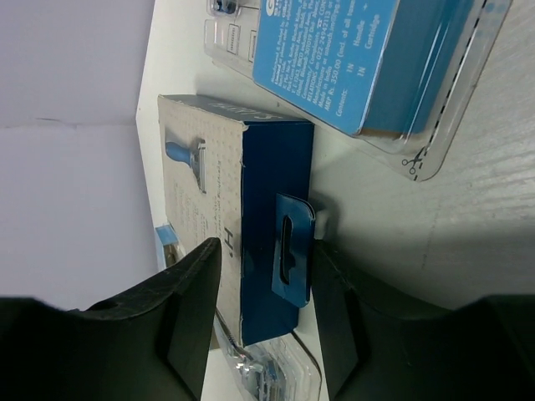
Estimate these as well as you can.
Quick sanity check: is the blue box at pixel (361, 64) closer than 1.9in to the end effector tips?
no

